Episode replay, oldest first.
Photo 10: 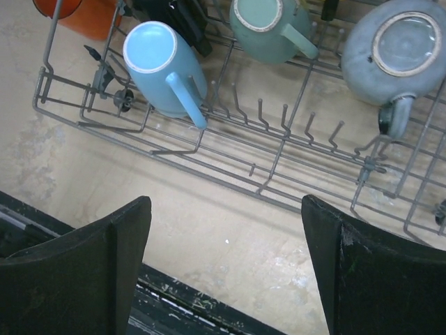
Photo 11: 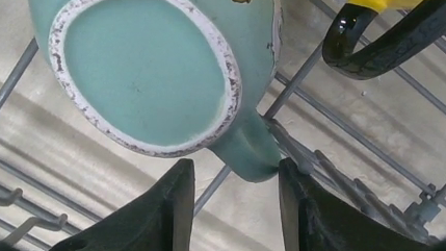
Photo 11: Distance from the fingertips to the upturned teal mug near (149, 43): 6.6 centimeters.
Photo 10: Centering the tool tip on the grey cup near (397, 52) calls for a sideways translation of 15.2 centimeters right.
